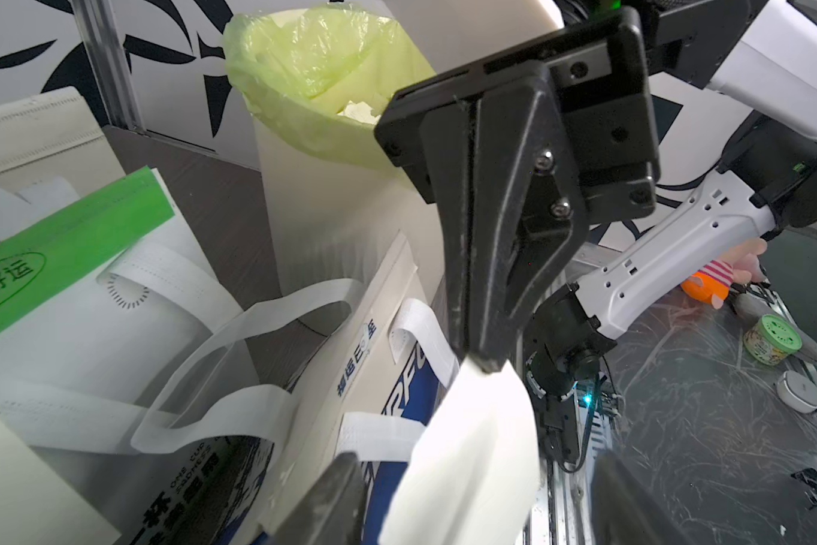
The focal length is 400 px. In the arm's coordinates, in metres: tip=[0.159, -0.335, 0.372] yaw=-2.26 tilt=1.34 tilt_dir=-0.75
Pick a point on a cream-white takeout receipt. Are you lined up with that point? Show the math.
Cream-white takeout receipt: at (462, 480)
Where the gripper would land if lowered straight down: (467, 478)
Gap right in the picture ≈ -0.001 m
Gap up in the picture ≈ 0.000 m
Picture right, in the arm's axes = (cos(yaw), sin(yaw)) = (cos(-2.26), sin(-2.26)) = (-0.636, -0.772)
Picture up, in the arm's axes = (-sin(yaw), cos(yaw)) = (0.772, -0.636)
Move = gap right × picture right + gap up × picture up = -0.001 × (-0.636, -0.772) + 0.000 × (0.772, -0.636) = (0.001, 0.001) m
Target = tip + move = (0.159, -0.335) + (0.001, 0.001) = (0.160, -0.334) m
Length of the move = √(0.001² + 0.001²) = 0.001 m
Lined up (within 0.02 m)? 0.001 < 0.02, so yes
